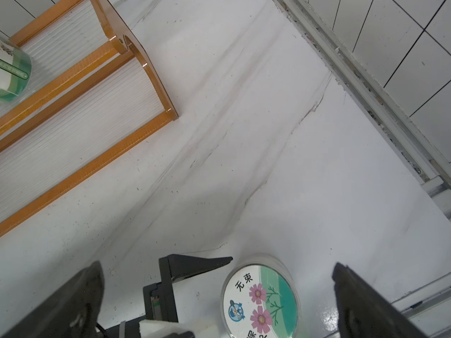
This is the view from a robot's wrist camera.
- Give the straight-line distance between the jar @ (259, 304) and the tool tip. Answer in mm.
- 188 millimeters.
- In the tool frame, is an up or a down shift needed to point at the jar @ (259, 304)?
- Down.
